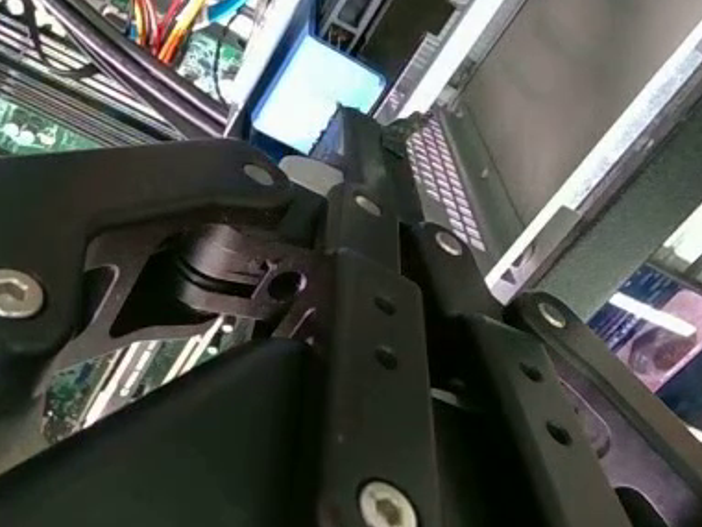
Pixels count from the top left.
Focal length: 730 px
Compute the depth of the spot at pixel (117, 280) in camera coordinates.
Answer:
96 millimetres.
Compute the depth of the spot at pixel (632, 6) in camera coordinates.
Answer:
222 millimetres.
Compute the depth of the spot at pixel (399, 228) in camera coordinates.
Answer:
126 millimetres.
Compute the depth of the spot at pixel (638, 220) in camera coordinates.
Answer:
174 millimetres.
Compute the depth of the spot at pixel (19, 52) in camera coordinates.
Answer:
293 millimetres.
